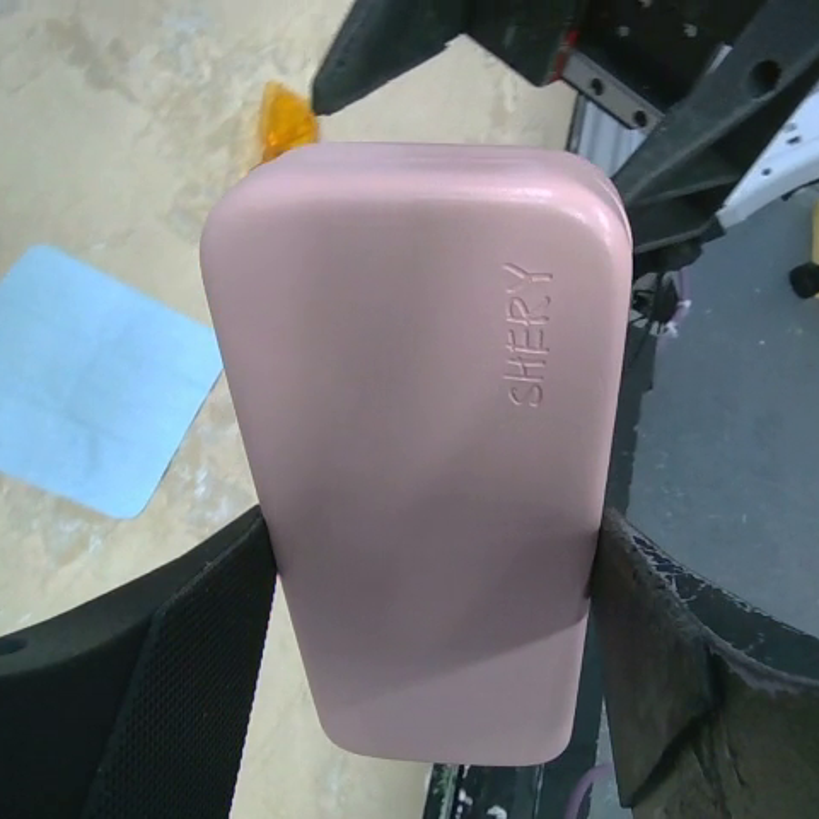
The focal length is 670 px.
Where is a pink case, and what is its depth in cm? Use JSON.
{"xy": [420, 299], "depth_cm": 9.9}
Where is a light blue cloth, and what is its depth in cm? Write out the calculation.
Position in the image: (75, 383)
Opposite edges: (19, 479), (119, 283)
Apparent span = √((119 - 19)² + (479 - 283)²) = 220 px
Actual span ≈ 13.8 cm
Depth = focal length × actual span / apparent span = 670 × 13.8 / 220 = 42.0 cm
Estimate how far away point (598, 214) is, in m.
0.093
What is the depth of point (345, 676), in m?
0.149
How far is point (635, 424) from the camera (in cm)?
61.6
